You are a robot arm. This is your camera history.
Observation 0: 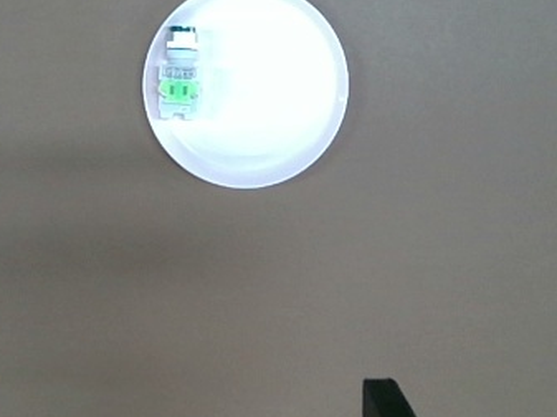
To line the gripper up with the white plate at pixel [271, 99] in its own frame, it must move 6.5 cm up.
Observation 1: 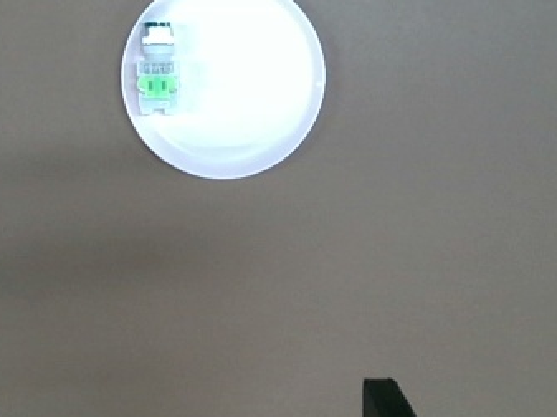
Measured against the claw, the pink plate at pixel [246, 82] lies right.
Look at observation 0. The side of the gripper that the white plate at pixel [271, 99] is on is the right.
